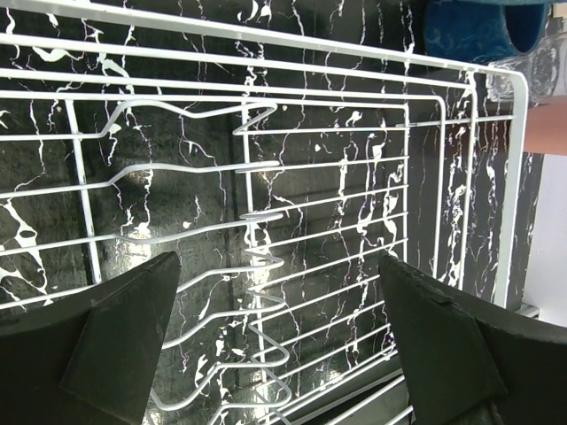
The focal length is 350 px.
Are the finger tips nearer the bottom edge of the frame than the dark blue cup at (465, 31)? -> yes
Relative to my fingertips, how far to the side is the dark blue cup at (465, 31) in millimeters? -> right: 176
